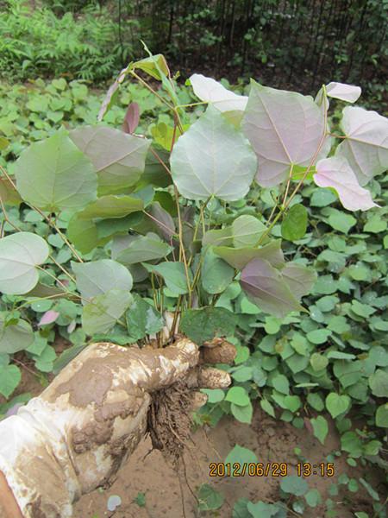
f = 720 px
In this image, the depth of the green leaf located at (213, 160) is roughly 68.2 centimeters.
From the camera's viewpoint, the closer of the muddy root located at (171, 420) and the heart-shaped leaf located at (282, 131) is the heart-shaped leaf.
The range from the camera to the purple leaf located at (268, 288) is 69.6 centimeters.
The distance between the camera and the point at (106, 425) comes out to 65.9 centimeters.
The depth offset of the point at (184, 403) relative to the point at (97, 152) is 11.5 centimeters.
Looking through the camera, the point at (305, 104) is about 65.3 centimeters away.
The Euclidean distance from the muddy root located at (171, 420) to the purple leaf located at (268, 288) measures 20.7 centimeters.
